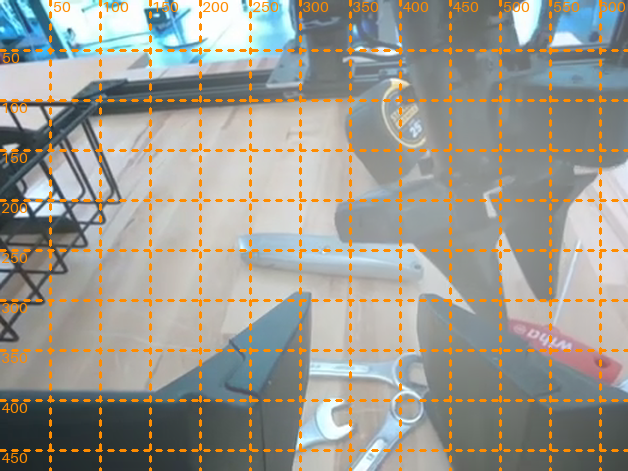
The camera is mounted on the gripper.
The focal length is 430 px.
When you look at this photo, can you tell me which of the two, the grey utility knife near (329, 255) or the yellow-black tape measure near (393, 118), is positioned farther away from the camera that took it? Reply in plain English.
Of the grey utility knife near (329, 255) and the yellow-black tape measure near (393, 118), the more remote from the camera is the yellow-black tape measure.
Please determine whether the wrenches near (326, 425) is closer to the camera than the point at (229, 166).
yes
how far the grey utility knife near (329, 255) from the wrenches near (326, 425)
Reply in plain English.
The real-world distance between the grey utility knife near (329, 255) and the wrenches near (326, 425) is approximately 12.3 cm.
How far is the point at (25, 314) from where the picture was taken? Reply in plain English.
The range from the camera to the point at (25, 314) is 33.5 cm.
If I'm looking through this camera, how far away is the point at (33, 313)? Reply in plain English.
Looking through the camera, the point at (33, 313) is about 33.4 cm away.
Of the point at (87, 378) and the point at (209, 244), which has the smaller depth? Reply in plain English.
Between the point at (87, 378) and the point at (209, 244), the one more in the foreground is the point at (87, 378).
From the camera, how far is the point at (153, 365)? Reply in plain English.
Relative to the camera, the point at (153, 365) sits at a depth of 28.4 cm.
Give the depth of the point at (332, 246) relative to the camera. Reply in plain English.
From where the picture was taken, the point at (332, 246) is about 32.2 cm away.
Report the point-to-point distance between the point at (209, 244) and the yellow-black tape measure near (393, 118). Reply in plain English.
From the point at (209, 244) to the yellow-black tape measure near (393, 118) it is 19.4 cm.
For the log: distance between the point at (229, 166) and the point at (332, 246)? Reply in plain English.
The point at (229, 166) and the point at (332, 246) sit about 19.7 cm from each other.
